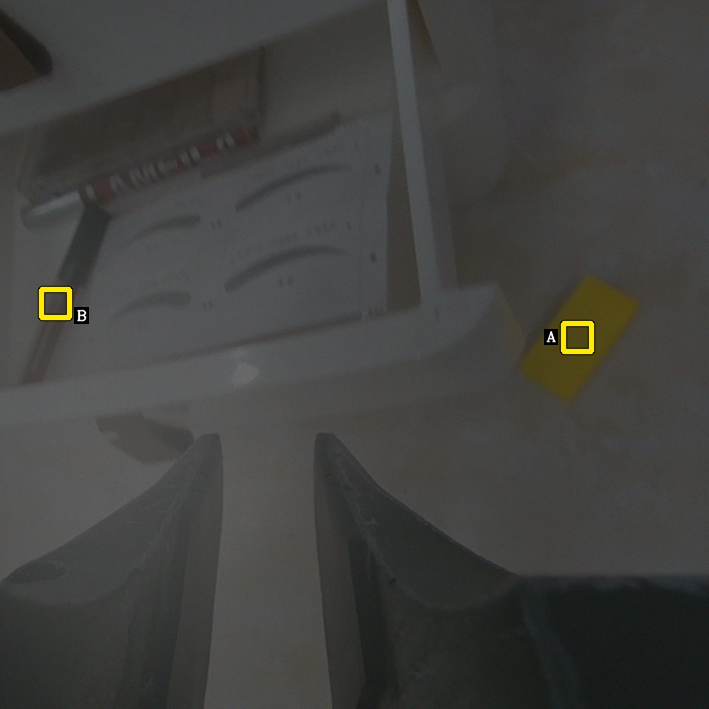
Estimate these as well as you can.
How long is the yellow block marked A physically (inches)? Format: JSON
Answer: {"answer_in": 2.1}
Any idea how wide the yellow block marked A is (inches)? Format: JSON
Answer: {"answer_in": 1.1}
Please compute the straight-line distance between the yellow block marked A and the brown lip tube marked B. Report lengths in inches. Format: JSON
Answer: {"answer_in": 9.4}
